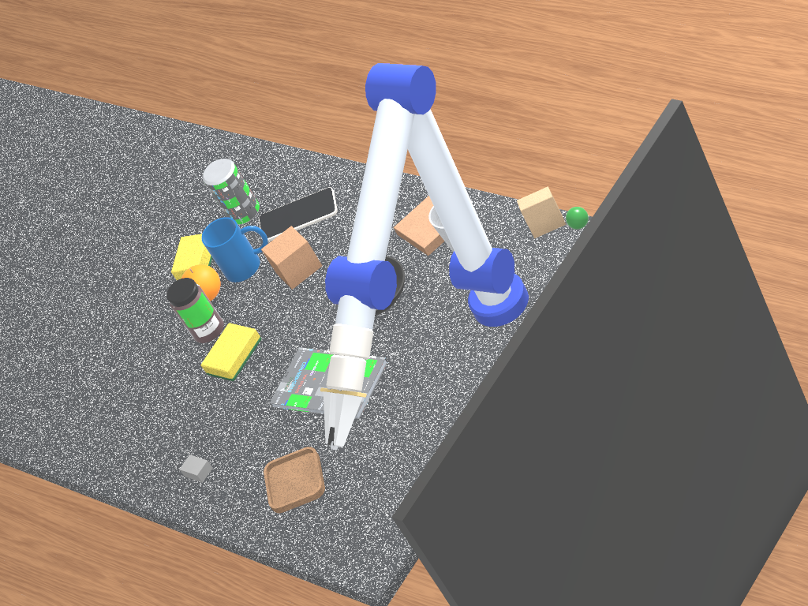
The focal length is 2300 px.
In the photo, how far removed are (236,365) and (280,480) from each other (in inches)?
11.35

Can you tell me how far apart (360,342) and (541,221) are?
582 mm

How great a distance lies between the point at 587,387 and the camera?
3570 mm

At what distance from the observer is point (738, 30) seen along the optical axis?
508.8 cm

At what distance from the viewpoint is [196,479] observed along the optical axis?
3.97m

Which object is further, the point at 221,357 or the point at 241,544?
the point at 221,357

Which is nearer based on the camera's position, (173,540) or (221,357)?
(221,357)

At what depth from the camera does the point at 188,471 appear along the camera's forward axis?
3.96 meters

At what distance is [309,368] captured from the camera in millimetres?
4029

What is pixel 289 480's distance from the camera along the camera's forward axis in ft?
12.76

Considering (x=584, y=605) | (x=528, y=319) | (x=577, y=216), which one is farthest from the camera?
(x=577, y=216)

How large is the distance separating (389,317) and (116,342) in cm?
56.0

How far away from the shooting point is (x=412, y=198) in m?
4.23

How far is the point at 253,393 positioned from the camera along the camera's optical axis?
4059 millimetres

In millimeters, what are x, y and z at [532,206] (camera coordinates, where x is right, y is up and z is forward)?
(222, 168, 3989)

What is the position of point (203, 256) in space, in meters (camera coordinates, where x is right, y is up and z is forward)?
(-0.375, 0.086, 4.296)

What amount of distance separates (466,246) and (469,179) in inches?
50.92

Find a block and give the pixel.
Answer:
(196, 468)
